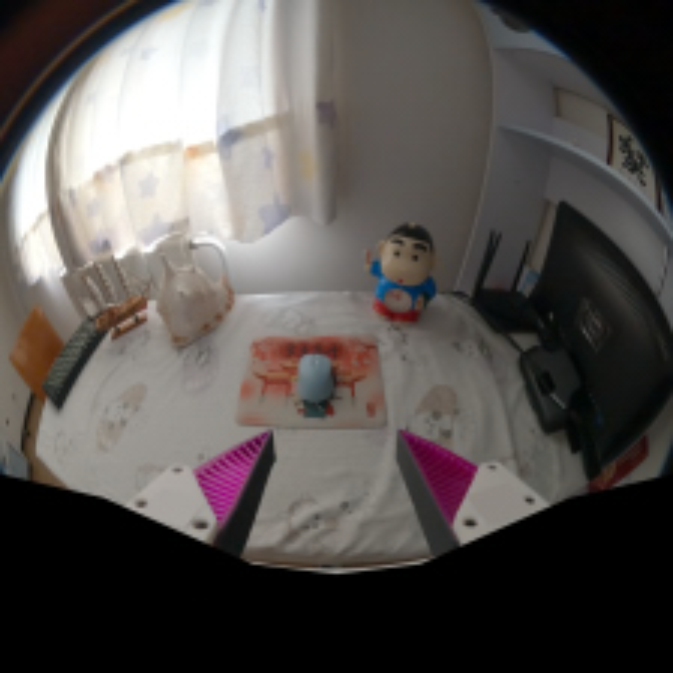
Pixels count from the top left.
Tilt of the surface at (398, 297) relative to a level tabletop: 90°
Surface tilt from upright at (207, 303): 6°
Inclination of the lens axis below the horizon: 47°
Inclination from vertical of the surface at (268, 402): 89°
